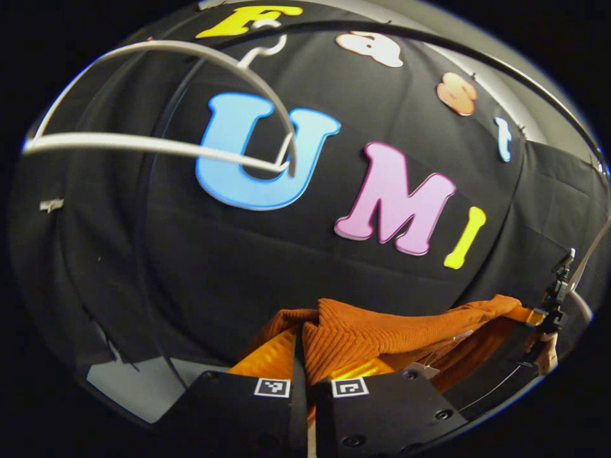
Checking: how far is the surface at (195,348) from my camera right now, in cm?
62.0
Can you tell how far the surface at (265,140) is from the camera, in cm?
41.3
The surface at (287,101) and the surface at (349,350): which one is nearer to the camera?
surface at (349,350)
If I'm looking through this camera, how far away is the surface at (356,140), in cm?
44.2
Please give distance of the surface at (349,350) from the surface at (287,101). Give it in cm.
51.0
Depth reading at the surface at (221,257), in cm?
49.2
